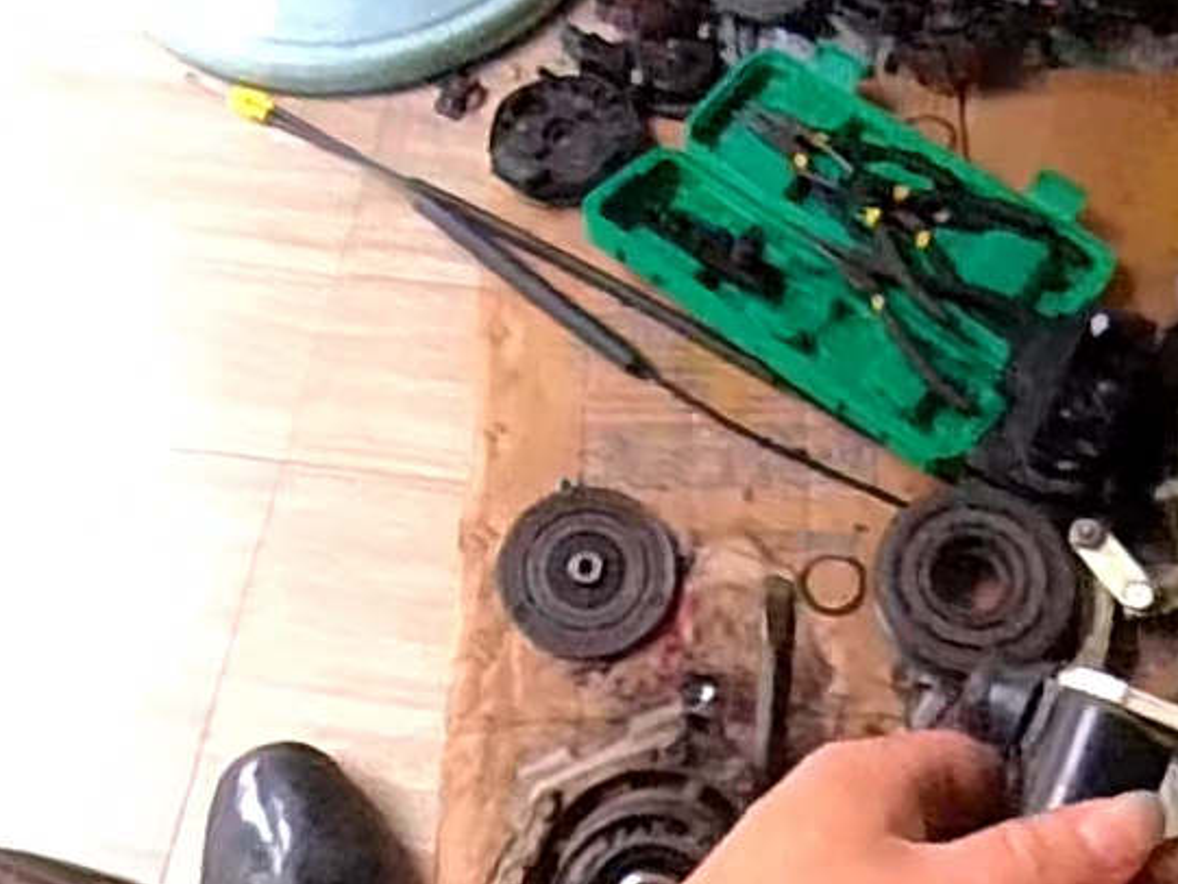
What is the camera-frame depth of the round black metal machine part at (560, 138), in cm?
96.8
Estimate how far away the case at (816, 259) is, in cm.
91.4
